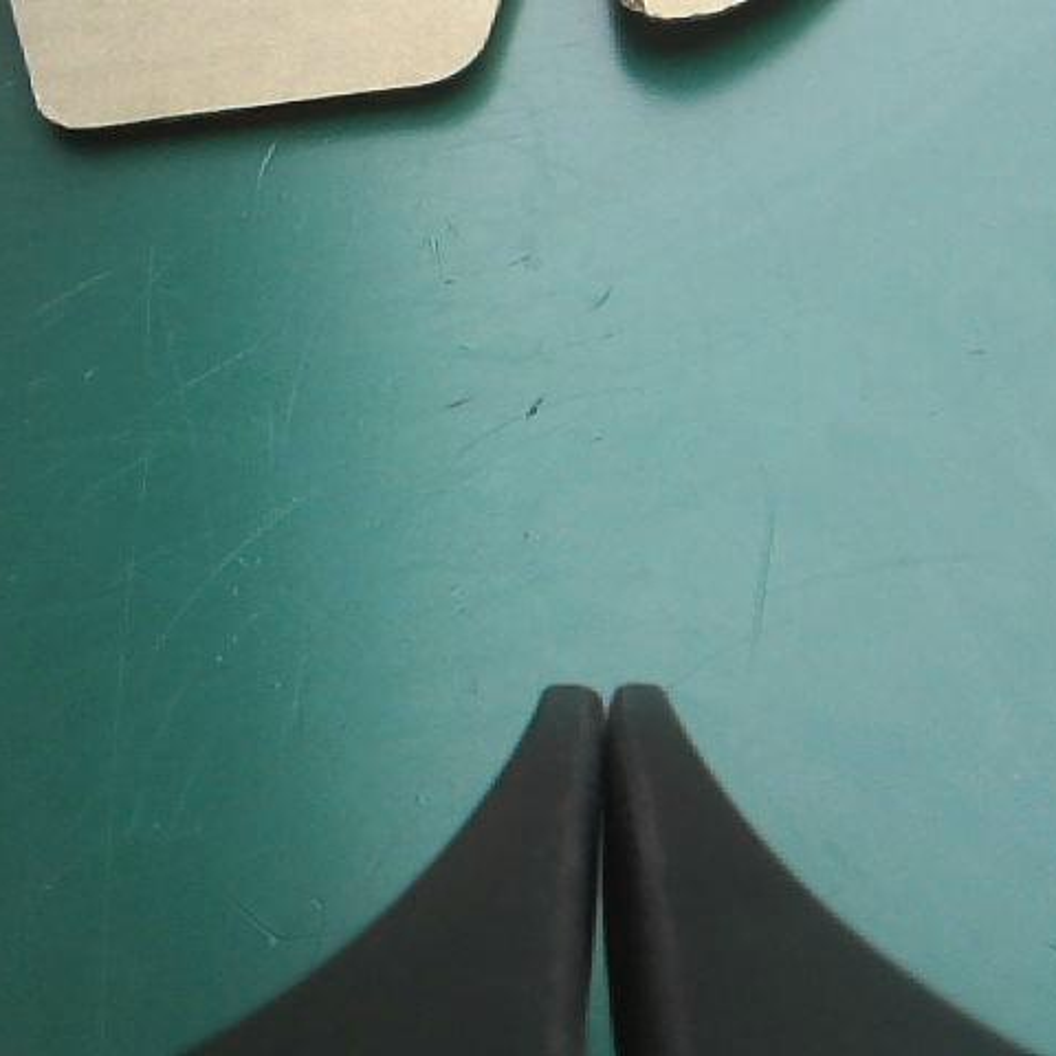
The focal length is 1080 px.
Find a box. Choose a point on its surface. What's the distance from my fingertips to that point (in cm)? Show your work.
Where the fingertips would meet: at (601, 762), depth: about 12.2 cm
Box: at (262, 56), depth: about 29.5 cm
Forward = object depth - fingertip depth = 29.5 - 12.2 = 17.3 cm
Right of the fingertips: about -8.9 cm
Down from the fingertips: about -14.6 cm
Distance = sqrt(forward^2 + right^2 + down^2) = sqrt(17.3^2 + (-8.9)^2 + (-14.6)^2) = 24.3 cm
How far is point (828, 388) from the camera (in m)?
0.247
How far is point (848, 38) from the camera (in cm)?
28.5
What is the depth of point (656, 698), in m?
0.115
